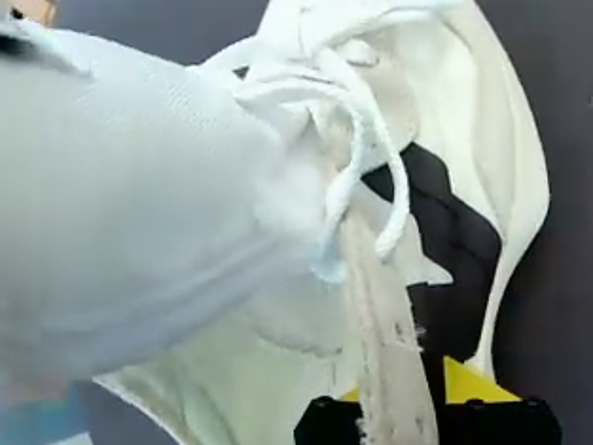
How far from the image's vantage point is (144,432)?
28.3 centimetres

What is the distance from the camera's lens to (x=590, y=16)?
13.4 cm

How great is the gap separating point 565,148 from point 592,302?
0.070 metres

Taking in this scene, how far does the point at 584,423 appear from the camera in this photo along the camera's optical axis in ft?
0.424

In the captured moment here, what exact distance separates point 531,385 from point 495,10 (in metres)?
0.183

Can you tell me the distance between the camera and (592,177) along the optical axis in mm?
135

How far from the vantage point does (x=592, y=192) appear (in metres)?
0.135

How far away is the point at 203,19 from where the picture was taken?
10.44 inches

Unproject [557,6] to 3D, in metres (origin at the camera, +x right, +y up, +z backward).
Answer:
(0.119, 0.109, -0.143)

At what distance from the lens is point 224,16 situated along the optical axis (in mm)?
254

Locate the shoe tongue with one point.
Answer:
[387,338]

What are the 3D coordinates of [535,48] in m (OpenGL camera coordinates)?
(0.106, 0.084, -0.149)

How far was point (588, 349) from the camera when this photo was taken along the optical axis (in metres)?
0.132
